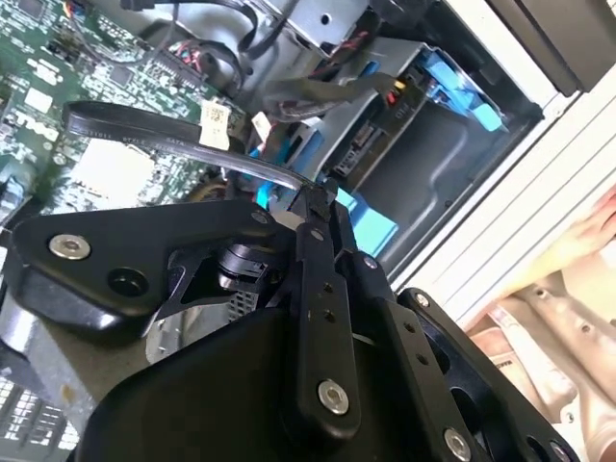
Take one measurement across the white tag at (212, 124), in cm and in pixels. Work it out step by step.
Actual size ≈ 2.0 cm
Edges: (200, 124), (227, 125)
Apparent size = sqrt((227 - 200)^2 + (125 - 124)^2) = 27 px
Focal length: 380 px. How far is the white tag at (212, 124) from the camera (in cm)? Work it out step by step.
Distance = focal length * actual size / apparent size = 380 * 2.0 / 27 = 28.1 cm
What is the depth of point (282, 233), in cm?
11.4
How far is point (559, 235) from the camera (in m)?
0.45
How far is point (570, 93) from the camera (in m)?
0.17
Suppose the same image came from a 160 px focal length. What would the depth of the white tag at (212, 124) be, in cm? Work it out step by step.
Distance = focal length * actual size / apparent size = 160 * 2.0 / 27 = 11.9 cm
